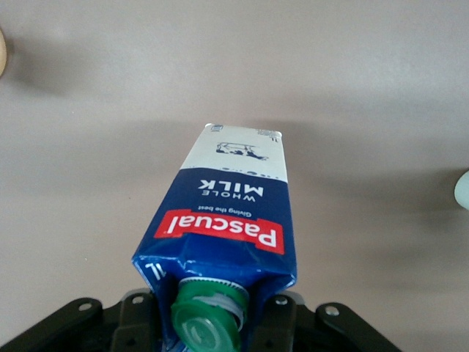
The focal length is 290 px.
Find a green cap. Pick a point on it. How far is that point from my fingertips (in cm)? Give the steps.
Where the fingertips would meet: at (218, 286), depth: about 16.4 cm
Green cap: at (206, 307), depth: about 10.8 cm
Ahead = object depth - fingertip depth = 10.8 - 16.4 = -5.6 cm
Right of the fingertips: about -0.1 cm
Down from the fingertips: about -1.3 cm
Straight-line distance = sqrt(ahead^2 + right^2 + down^2) = sqrt((-5.6)^2 + (-0.1)^2 + (-1.3)^2) = 5.7 cm
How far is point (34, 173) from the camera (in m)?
0.476
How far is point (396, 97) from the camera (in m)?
0.437
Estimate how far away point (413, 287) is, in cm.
54.7
